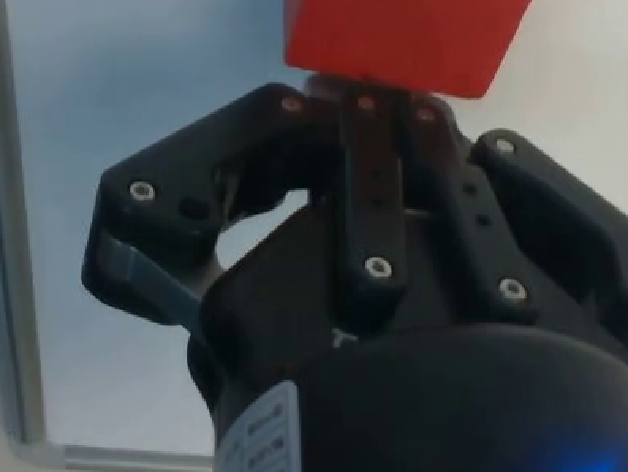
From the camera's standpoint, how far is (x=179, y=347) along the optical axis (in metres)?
0.38

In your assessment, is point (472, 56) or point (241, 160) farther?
point (472, 56)

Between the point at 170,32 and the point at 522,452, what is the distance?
198 mm

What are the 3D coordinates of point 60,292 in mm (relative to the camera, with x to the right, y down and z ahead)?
(-94, 21, 352)

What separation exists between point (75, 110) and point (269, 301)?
17.6 cm

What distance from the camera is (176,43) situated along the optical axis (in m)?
0.28

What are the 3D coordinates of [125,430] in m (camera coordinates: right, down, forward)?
(-0.082, 0.084, 0.416)

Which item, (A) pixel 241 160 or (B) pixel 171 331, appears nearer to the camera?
(A) pixel 241 160

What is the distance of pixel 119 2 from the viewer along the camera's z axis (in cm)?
26.6

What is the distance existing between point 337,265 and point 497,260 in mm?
23

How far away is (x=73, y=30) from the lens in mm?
273

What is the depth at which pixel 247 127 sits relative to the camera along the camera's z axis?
17.4cm

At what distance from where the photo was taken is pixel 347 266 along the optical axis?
0.453ft

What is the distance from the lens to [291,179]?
187 mm

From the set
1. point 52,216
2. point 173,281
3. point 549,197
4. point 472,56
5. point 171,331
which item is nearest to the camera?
point 173,281

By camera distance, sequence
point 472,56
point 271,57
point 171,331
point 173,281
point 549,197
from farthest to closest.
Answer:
point 171,331 > point 271,57 > point 472,56 > point 549,197 > point 173,281

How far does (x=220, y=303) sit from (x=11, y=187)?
0.20 metres

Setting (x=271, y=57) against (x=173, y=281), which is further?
(x=271, y=57)

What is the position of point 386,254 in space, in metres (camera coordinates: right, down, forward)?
(0.011, 0.003, 0.142)

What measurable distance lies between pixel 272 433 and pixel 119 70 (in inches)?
7.51

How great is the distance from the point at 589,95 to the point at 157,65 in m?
0.13

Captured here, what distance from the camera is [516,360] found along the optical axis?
11.6cm

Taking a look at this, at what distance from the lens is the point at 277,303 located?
0.449ft
